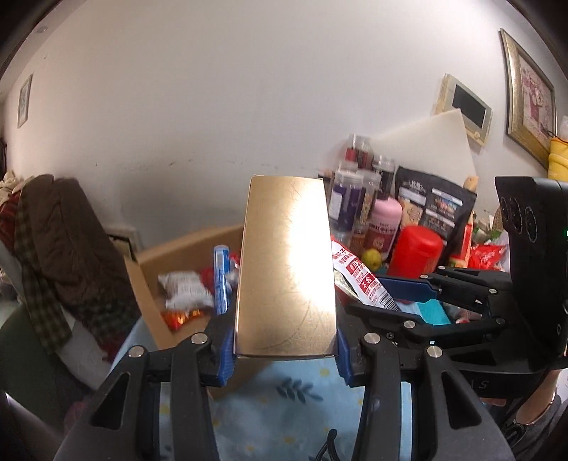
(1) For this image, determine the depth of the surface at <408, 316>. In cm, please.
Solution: Approx. 10.5 centimeters
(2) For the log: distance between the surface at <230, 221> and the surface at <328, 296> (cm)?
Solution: Approx. 63.6 centimeters
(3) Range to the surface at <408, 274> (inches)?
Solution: Approx. 15.1 inches
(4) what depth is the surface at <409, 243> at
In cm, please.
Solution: Approx. 37.2 centimeters
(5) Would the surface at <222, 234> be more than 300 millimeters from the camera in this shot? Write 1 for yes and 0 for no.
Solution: 1
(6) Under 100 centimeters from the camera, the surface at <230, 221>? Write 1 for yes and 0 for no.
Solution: 1
